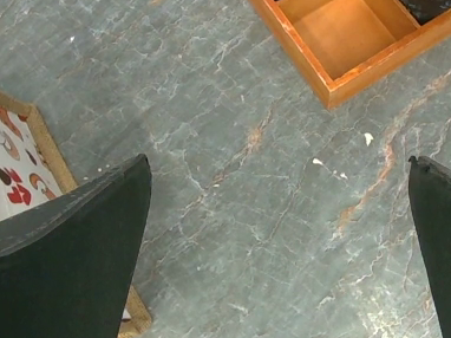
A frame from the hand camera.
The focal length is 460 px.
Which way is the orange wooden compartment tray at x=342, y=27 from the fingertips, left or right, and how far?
From here, 0.057 meters to the right.

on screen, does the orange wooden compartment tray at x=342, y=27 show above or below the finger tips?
In the image, the orange wooden compartment tray at x=342, y=27 is above the finger tips.

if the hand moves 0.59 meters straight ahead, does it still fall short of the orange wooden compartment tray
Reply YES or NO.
NO

